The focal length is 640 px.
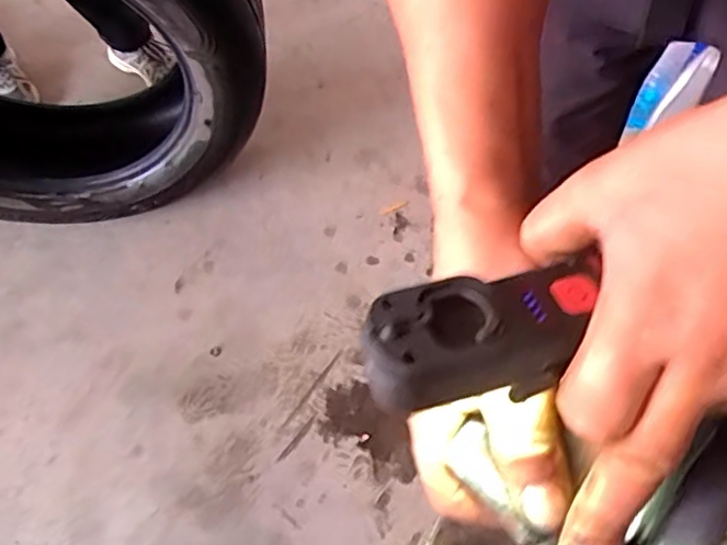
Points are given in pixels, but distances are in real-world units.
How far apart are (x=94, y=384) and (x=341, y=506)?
447 mm

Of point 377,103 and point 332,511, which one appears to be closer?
point 332,511

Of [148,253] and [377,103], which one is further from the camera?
[377,103]

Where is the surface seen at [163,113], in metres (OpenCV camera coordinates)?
(-0.397, -0.317, 1.216)

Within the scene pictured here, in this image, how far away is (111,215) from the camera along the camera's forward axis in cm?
113.9

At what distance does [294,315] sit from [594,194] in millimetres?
908

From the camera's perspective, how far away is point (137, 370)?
1060 mm

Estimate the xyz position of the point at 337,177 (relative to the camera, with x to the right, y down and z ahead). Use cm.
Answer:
(-5.4, -19.1, 123.5)

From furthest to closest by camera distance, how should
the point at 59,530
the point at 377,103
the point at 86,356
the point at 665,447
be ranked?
the point at 377,103 > the point at 86,356 > the point at 59,530 > the point at 665,447

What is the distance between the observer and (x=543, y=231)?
254 mm

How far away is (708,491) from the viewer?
0.221 m

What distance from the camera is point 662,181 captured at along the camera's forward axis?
0.210 m

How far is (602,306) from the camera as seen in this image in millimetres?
220

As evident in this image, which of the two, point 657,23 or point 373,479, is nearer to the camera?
point 657,23

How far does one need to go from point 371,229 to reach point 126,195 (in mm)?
445

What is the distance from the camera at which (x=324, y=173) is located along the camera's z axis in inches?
48.87

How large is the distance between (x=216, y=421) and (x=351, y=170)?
1.726 feet

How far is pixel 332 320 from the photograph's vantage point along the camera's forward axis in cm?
110.5

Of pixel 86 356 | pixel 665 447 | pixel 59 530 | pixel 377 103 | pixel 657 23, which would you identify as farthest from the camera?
pixel 377 103

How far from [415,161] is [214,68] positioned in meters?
0.492

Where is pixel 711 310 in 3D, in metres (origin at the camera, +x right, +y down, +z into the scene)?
(0.103, 0.010, 0.198)

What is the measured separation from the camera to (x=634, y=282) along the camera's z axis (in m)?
0.211

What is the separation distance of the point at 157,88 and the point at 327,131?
35.0cm
